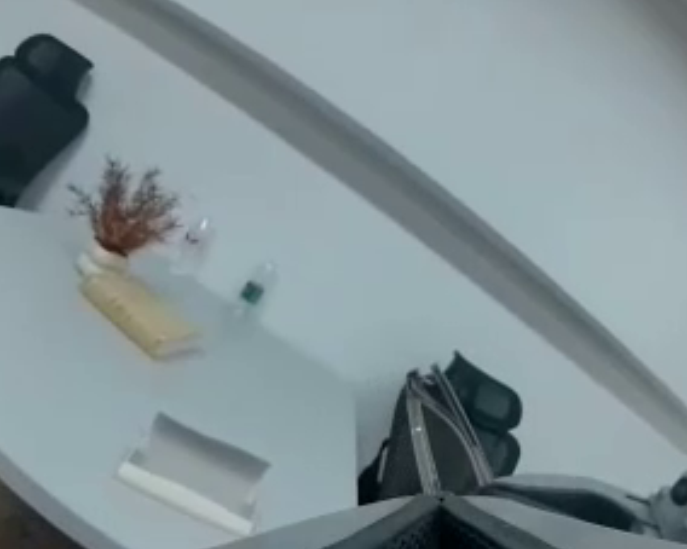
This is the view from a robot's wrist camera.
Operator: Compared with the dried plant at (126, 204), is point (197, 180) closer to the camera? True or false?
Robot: false
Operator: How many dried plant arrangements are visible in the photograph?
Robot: There is one dried plant arrangement visible.
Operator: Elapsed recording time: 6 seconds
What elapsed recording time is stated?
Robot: The stated elapsed recording time is 6 seconds.
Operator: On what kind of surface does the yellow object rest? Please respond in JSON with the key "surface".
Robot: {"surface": "white table"}
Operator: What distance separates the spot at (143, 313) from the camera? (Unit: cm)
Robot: 69.5 centimetres
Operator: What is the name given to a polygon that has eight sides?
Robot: An octagon
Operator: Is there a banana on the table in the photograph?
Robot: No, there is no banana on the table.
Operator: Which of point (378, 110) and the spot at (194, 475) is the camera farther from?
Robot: point (378, 110)
